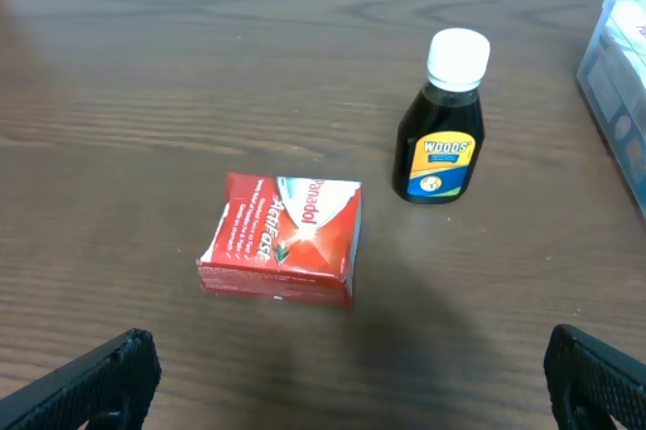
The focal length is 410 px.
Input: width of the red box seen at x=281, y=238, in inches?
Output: Around 3.0 in.
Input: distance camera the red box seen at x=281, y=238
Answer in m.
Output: Around 0.223 m.
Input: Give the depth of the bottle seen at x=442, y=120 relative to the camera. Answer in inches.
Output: Around 9.0 in.
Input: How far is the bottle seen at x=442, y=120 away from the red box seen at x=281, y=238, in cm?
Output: Around 11.1 cm.
